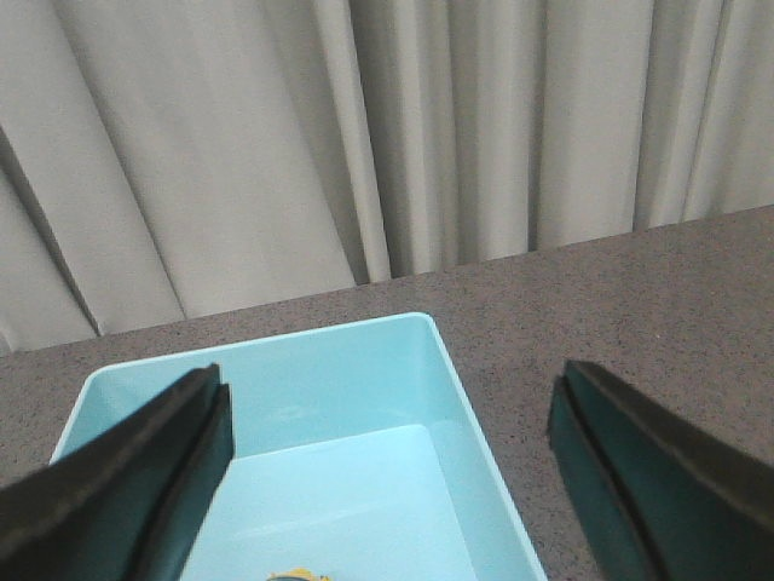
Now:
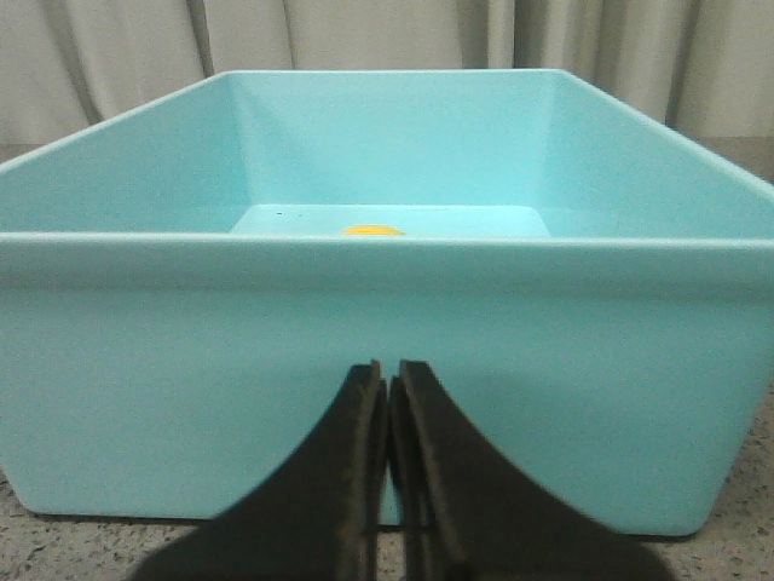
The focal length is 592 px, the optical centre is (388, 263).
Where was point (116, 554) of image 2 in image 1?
out of view
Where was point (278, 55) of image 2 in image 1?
[145, 249]
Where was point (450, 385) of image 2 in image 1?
out of view
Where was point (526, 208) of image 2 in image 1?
[418, 425]
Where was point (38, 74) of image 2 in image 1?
out of view
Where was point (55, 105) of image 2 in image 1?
out of view
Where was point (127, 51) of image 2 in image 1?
out of view
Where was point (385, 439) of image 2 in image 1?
out of view
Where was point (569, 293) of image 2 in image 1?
out of view
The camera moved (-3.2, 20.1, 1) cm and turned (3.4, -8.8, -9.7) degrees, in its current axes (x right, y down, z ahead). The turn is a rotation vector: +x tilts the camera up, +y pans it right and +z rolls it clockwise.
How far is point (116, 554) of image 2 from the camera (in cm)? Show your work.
Same point in image 1: out of view, so can't triangulate
Estimated depth ≈ 17.3 cm
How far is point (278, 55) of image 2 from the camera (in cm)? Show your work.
Same point in image 1: (145, 249)
Lens distortion: small
Without the rotation = (145, 249) rotated by (-3.4, 8.8, 9.7) degrees = (248, 253)
Parallax in y = 253 - 55 = 198 px
Pixels from centre = 253 - 263 = -10 px
Depth = (focal length × move down - pixels from centre × move ahead) / parallax = (592 × 20.1 - (-10) × 1) / 198 = (11899.2 - (-10)) / 198 = 11909.2 / 198 = 60.1 cm
